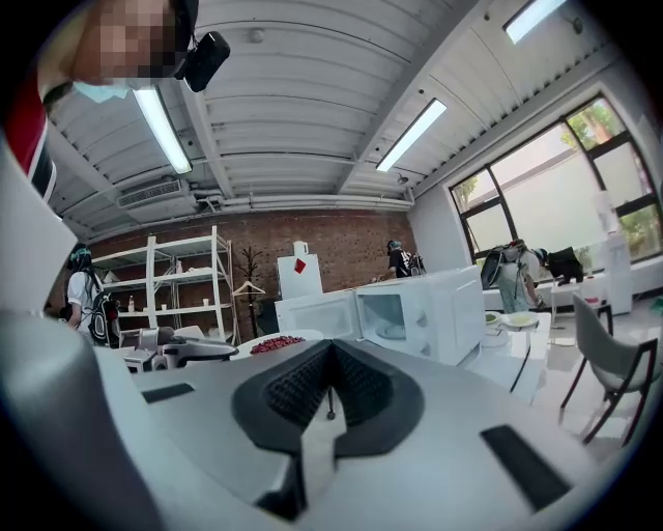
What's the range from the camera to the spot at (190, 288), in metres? approximately 1.94 metres
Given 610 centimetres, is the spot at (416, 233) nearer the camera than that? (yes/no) yes
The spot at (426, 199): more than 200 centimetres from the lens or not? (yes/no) yes
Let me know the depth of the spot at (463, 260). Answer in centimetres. approximately 228 centimetres
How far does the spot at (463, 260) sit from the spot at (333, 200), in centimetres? approximately 258 centimetres
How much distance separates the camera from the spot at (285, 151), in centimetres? approximately 177 centimetres
